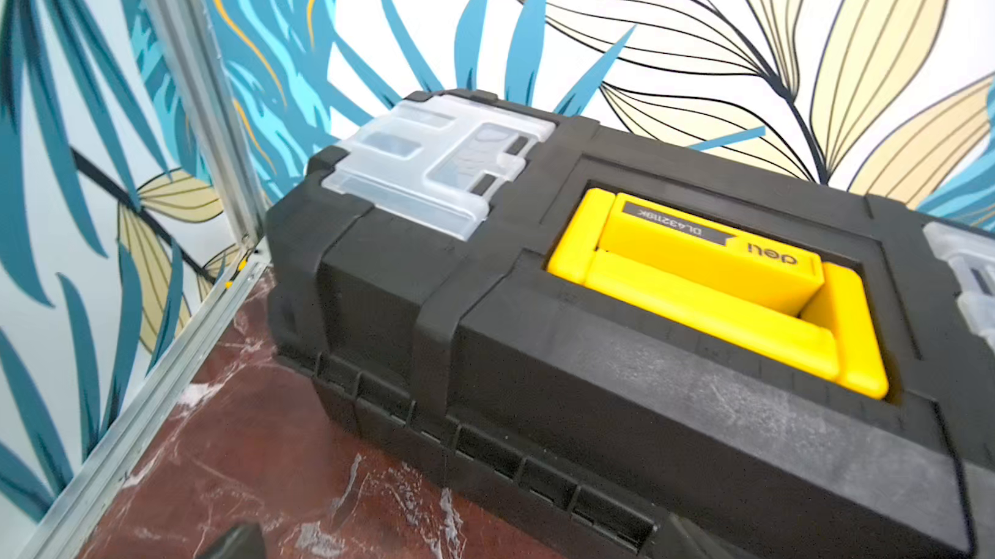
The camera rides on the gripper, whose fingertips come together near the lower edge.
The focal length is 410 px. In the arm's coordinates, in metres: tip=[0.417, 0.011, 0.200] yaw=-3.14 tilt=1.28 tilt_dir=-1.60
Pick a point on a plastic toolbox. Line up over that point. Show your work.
Plastic toolbox: at (600, 399)
Where the gripper would land: (454, 554)
Offset right in the image ~ 0.054 m
Offset up in the image ~ 0.052 m
Image right, in the arm's axes = (cos(yaw), sin(yaw)) = (cos(-3.14), sin(-3.14)) = (-1.000, -0.002)
Image up, in the arm's axes = (-sin(yaw), cos(yaw)) = (0.002, -1.000)
Move = offset right * image right + offset up * image up = 0.054 * (-1.000, -0.002) + 0.052 * (0.002, -1.000) = (-0.054, -0.052) m
Goal = tip + move = (0.417, 0.011) + (-0.054, -0.052) = (0.363, -0.041) m
Distance to move = sqrt((-0.054)**2 + (-0.052)**2) = 0.075 m
Lined up already (within 0.02 m)? 0.075 >= 0.02, so no
